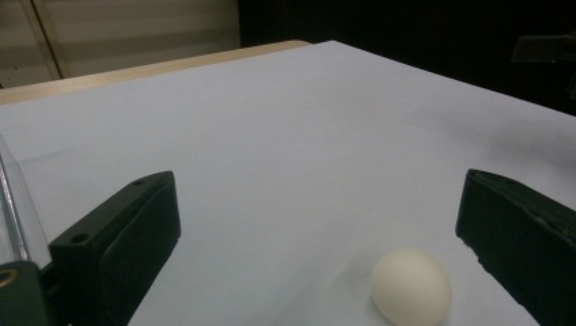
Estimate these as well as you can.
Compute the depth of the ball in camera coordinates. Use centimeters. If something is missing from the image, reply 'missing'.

15.9 centimetres

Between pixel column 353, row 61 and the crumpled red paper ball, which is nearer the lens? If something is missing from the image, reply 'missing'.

missing

